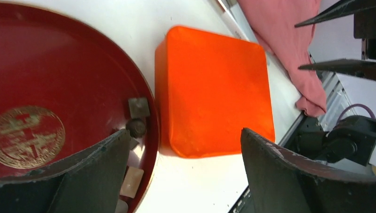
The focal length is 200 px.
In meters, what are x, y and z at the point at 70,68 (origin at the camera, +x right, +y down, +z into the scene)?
(-0.153, -0.049, 0.260)

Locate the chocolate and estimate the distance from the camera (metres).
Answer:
(138, 107), 0.278 metres

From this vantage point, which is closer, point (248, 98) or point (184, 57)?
point (184, 57)

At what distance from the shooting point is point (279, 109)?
456 mm

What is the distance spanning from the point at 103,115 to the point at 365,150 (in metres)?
0.424

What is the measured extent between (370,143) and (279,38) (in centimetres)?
26.1

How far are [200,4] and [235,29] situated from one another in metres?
0.085

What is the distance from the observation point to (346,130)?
35.3 cm

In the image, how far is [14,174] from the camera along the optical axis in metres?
0.215

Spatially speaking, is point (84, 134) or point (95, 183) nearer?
point (95, 183)

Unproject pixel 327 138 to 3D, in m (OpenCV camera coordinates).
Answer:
(0.267, 0.060, 0.385)

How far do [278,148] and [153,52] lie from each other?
268 mm

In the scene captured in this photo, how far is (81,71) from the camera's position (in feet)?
0.871

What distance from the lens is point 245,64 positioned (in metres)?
0.331

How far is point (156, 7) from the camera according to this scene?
0.342m

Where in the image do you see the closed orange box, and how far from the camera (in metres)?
[215,87], 0.297 metres

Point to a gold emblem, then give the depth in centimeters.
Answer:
(26, 136), 22.5 centimeters

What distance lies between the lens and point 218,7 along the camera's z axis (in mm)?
403

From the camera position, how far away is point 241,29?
0.402 meters

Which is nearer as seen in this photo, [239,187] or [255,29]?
[239,187]
